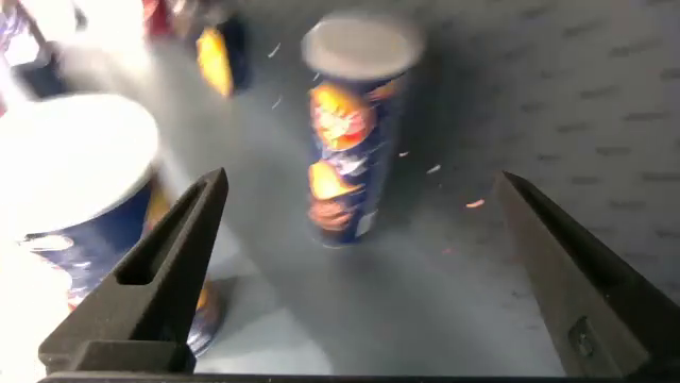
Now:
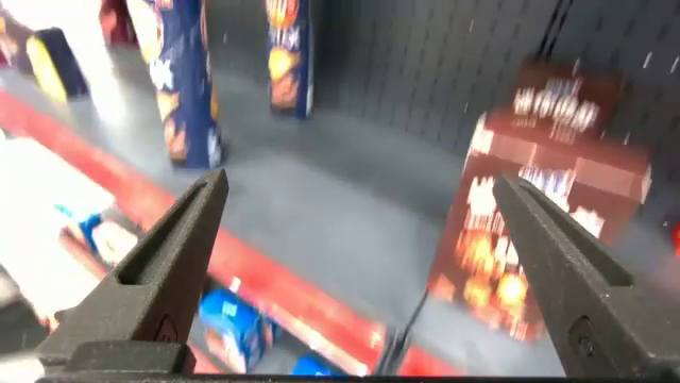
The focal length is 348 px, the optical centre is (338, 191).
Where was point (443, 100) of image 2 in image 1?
hidden
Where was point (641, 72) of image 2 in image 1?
out of view
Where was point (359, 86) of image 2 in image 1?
[441, 218]
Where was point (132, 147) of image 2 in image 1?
hidden
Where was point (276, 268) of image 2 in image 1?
out of view
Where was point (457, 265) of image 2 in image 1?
out of view
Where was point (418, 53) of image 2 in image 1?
hidden
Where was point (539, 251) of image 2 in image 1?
on the gripper
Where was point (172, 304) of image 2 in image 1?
on the gripper
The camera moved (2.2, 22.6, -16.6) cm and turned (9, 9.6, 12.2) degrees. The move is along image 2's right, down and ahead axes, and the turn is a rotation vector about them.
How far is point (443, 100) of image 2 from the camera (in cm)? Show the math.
Match in image 1: hidden, so can't triangulate
Depth by eye ~ 48.0 cm
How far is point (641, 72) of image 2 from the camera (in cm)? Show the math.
Match in image 1: out of view, so can't triangulate
Depth by eye ~ 36.8 cm
